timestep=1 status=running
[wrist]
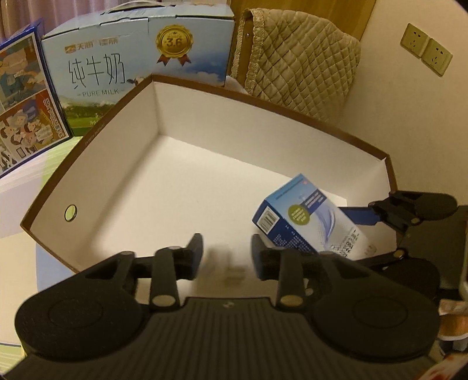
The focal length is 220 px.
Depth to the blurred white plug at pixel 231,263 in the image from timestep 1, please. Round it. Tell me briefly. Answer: The depth is 25 cm.
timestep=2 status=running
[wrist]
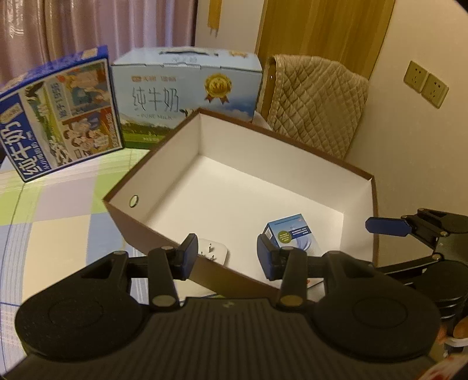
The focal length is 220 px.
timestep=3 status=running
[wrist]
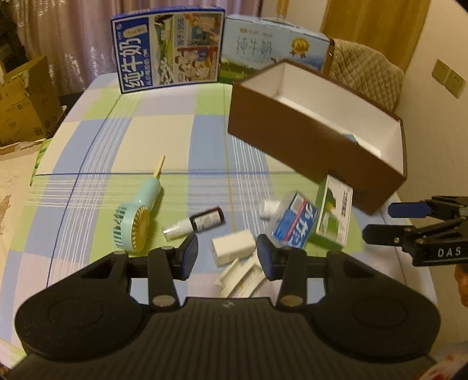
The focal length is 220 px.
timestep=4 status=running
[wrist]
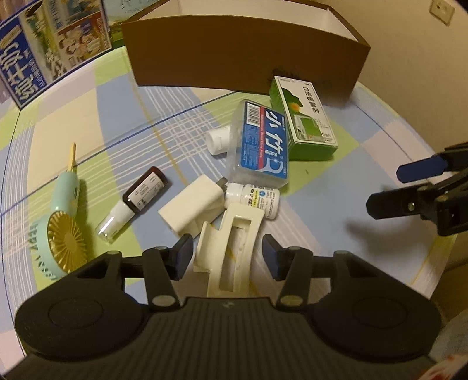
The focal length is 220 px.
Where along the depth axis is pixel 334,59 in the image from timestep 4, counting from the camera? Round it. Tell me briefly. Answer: Looks like 22 cm.
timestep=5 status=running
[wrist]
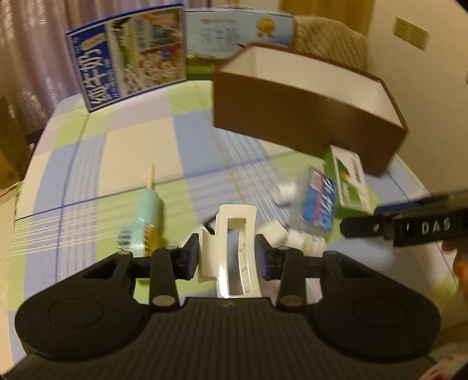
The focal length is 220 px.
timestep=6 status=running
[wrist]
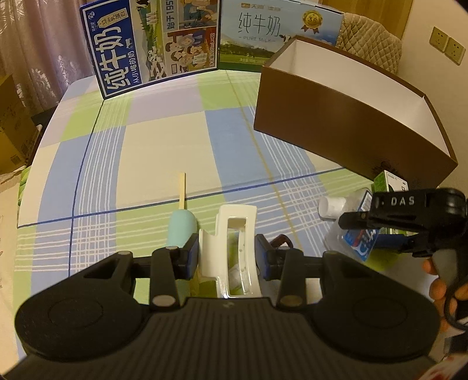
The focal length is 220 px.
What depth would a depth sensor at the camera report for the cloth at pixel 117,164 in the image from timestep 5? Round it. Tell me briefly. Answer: That's 34 cm.
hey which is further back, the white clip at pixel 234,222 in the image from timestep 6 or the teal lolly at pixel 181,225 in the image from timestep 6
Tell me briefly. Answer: The teal lolly is further.
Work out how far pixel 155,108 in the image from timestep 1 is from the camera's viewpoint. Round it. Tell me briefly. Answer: Looks like 30 cm.
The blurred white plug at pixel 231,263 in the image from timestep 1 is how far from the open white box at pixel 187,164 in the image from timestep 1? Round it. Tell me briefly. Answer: I'd say 16 cm.
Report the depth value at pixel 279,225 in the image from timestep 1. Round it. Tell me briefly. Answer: I'd estimate 19 cm.
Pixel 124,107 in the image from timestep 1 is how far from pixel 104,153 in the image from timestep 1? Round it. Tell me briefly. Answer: Just about 6 cm.
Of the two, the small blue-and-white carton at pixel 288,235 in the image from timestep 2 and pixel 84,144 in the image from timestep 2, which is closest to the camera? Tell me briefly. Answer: That's the small blue-and-white carton at pixel 288,235 in the image from timestep 2.
